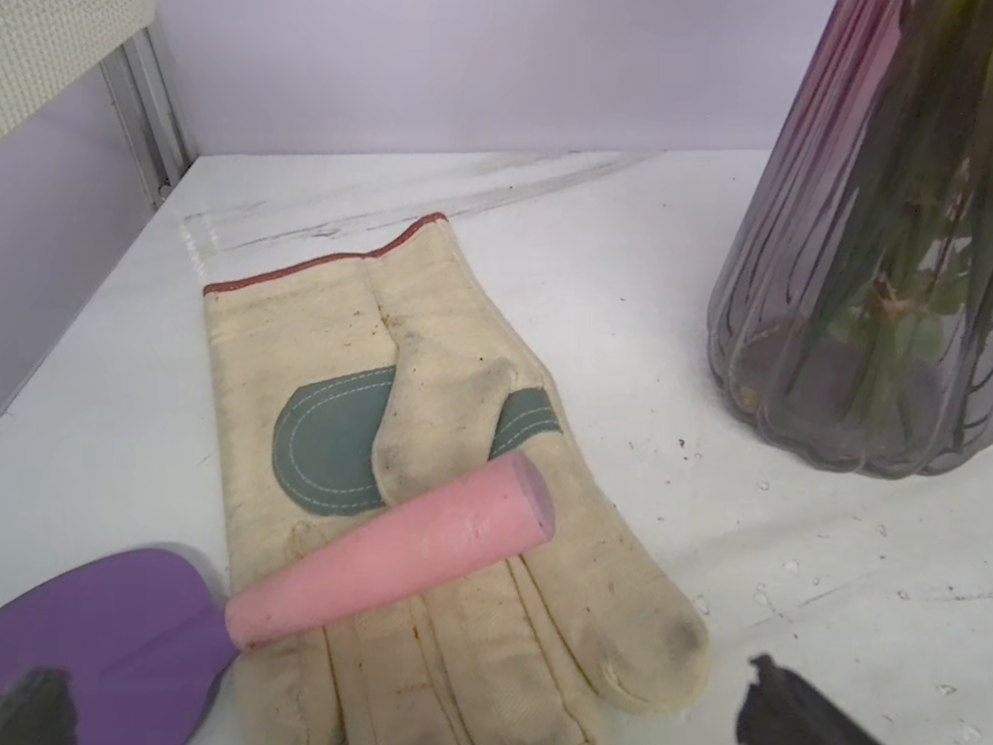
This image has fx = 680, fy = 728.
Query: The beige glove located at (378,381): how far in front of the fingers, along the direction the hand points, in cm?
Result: Approximately 18.1 cm.
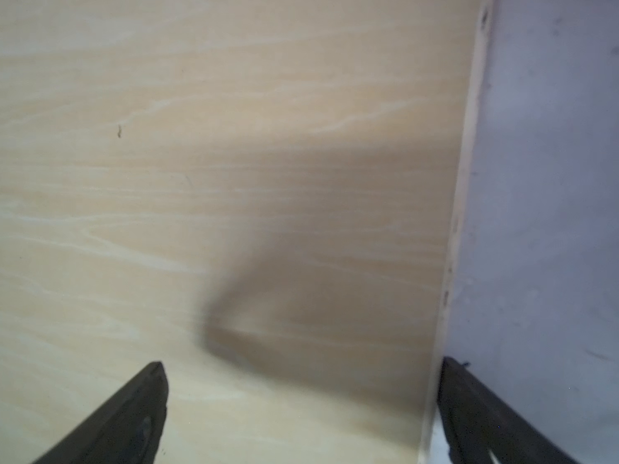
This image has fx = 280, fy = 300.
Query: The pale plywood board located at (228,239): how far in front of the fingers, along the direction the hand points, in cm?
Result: Approximately 2.9 cm.
